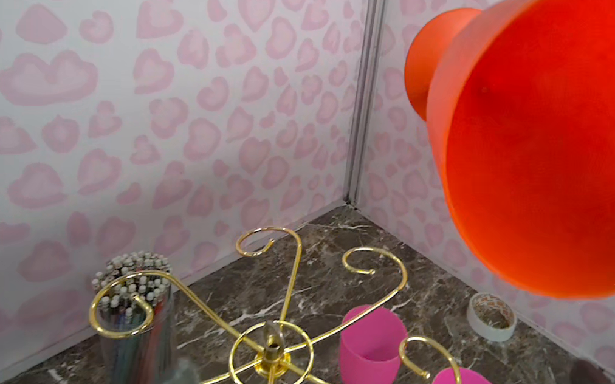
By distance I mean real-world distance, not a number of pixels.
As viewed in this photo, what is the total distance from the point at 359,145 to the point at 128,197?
0.531 meters

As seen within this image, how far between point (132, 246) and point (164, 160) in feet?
0.471

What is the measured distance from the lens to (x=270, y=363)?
0.299m

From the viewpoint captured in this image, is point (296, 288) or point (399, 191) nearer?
point (296, 288)

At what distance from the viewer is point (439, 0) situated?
774 millimetres

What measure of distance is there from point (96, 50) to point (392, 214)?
28.02 inches

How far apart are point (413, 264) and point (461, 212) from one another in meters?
0.793

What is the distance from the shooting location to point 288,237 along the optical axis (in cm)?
93.2

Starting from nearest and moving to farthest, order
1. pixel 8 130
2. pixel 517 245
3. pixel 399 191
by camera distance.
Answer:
pixel 517 245 → pixel 8 130 → pixel 399 191

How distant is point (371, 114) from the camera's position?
0.991 meters

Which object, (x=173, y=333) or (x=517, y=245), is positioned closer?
(x=517, y=245)

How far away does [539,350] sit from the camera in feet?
2.324

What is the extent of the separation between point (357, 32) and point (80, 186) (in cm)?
58.4

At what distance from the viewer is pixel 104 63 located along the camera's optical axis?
59.6cm

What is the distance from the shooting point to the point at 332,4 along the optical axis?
0.801m

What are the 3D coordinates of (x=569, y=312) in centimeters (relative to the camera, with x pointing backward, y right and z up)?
(-76.4, 52.5, -22.6)

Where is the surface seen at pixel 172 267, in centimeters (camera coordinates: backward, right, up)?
(-82.0, -23.7, -12.4)

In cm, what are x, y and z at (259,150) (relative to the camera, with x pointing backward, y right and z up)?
(-84.1, -8.8, 8.1)

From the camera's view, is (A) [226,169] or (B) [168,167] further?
(A) [226,169]

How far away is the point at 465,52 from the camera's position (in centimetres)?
10.8

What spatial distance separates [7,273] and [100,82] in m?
0.268

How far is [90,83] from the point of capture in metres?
0.597

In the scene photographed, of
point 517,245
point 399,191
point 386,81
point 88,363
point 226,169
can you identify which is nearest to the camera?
point 517,245
